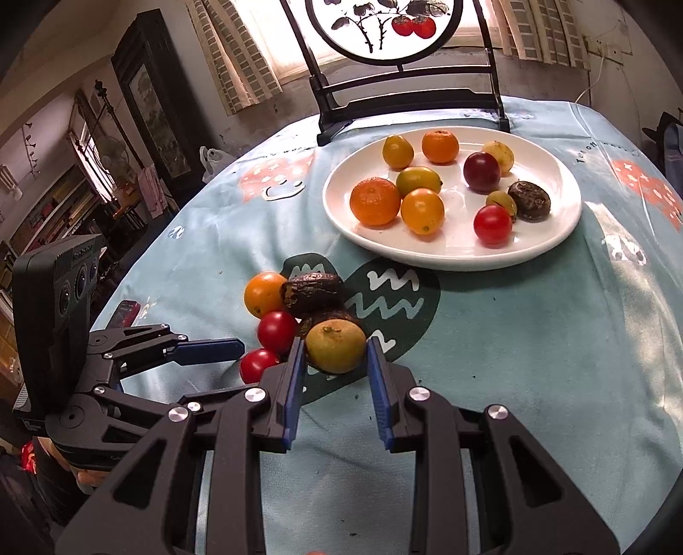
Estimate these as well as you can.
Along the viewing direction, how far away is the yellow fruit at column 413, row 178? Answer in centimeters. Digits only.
21.3
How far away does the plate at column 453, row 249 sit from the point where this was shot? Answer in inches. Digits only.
7.4
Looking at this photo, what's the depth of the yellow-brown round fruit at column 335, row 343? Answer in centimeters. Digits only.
11.3
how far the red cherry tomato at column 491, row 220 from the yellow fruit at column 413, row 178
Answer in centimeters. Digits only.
8.2
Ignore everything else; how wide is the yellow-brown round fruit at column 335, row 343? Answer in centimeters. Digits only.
2.8
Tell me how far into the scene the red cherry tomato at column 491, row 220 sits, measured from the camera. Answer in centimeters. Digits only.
16.2
